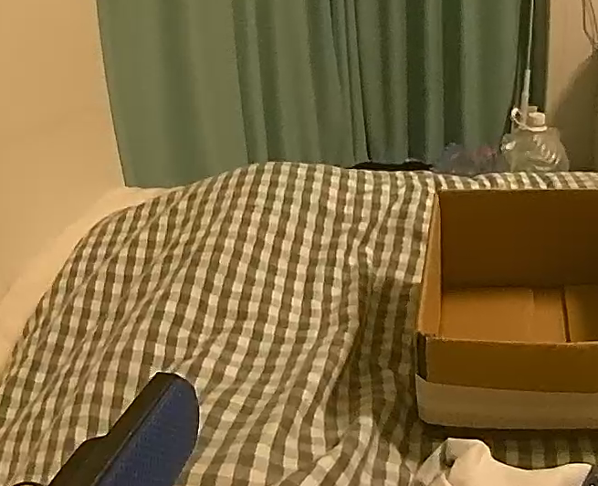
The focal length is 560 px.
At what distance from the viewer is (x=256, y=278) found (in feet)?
1.701

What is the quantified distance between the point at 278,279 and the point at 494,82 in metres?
2.048

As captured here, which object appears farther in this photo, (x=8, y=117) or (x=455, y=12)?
(x=455, y=12)

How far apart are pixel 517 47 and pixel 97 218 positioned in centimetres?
194.4

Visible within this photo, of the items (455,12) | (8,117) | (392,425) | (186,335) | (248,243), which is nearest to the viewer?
(392,425)

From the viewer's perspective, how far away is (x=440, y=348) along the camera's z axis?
337 millimetres

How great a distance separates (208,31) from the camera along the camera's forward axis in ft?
4.323

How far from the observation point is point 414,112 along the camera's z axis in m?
2.408

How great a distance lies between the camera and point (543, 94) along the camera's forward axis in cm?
214.9

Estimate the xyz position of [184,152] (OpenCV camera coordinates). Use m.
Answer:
(-0.278, -0.211, 1.319)

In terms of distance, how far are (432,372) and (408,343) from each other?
123mm

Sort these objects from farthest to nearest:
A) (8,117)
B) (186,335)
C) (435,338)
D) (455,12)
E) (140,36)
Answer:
1. (455,12)
2. (140,36)
3. (8,117)
4. (186,335)
5. (435,338)

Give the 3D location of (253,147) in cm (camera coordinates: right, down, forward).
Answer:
(-14.1, -28.2, 167.0)

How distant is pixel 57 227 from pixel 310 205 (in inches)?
18.08

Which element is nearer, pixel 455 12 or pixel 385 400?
pixel 385 400

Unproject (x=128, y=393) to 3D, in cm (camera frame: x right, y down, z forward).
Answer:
(-14.0, 11.8, 42.4)

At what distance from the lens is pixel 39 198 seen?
77.3 cm

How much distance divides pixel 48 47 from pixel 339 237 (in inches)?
21.64

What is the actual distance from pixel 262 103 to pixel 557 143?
38.59 inches

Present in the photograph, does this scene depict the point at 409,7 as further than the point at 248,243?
Yes

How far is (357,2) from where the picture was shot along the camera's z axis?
88.16 inches

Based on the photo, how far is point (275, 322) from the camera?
48.1 centimetres

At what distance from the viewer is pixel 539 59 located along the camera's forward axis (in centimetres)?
210.6
